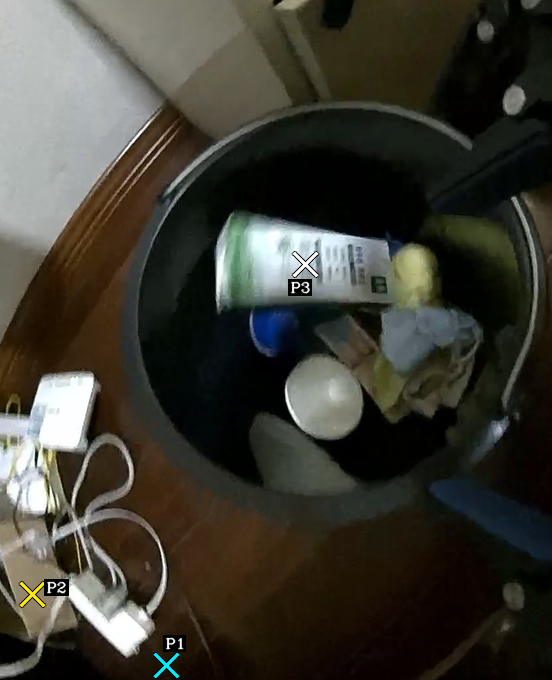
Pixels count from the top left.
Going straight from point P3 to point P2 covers 0.642 metres.
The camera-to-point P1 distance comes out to 0.442 metres.
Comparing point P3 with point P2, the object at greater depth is point P2.
